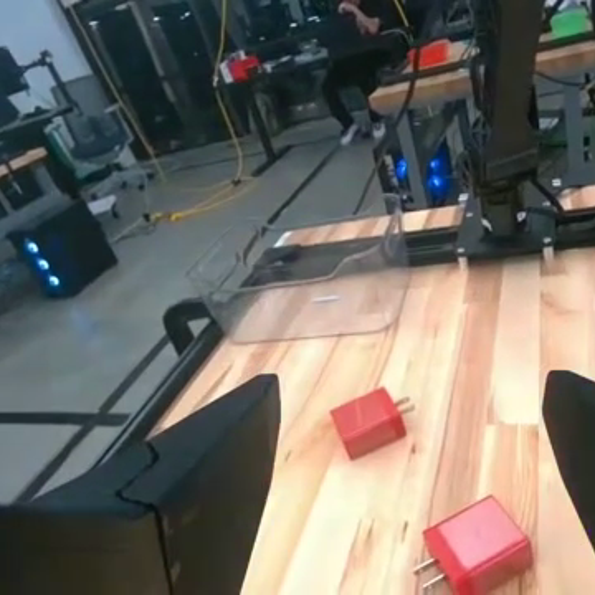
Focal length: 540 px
<question>700 mm forward along the gripper axis — would that still leave it short of the red block at [369, 420]?
a: No
b: Yes</question>
<answer>a: No</answer>
<question>Does the robot need to move its hand up or down, as its camera sees things, to point at the red block at [369, 420]?
a: down
b: up</question>
<answer>a: down</answer>
<question>Is the red block at [369, 420] right of the gripper or left of it?
a: right
b: left</question>
<answer>b: left</answer>
